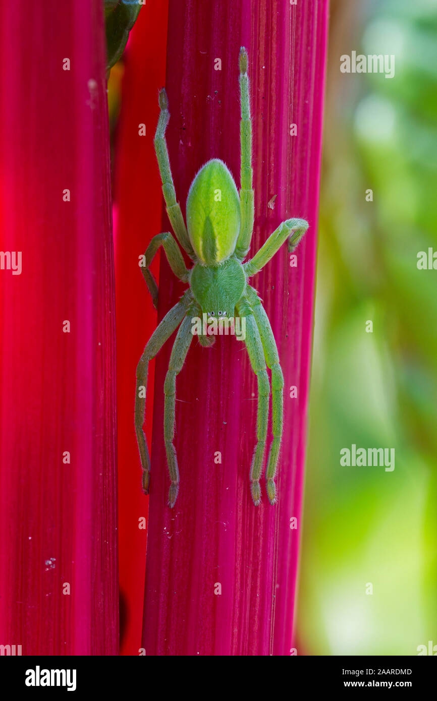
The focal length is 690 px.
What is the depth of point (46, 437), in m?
0.056
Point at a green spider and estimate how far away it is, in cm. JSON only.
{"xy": [215, 289], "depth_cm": 6.7}
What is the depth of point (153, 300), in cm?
6.4
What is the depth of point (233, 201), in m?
0.063
